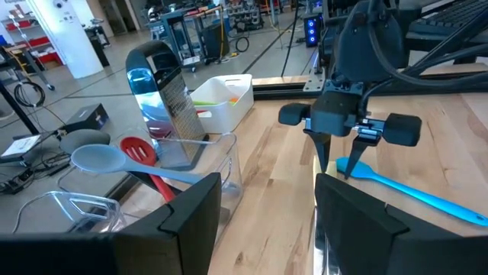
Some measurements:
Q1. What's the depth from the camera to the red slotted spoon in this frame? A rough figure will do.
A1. 47 cm.

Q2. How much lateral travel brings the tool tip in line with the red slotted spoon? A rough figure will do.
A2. 22 cm left.

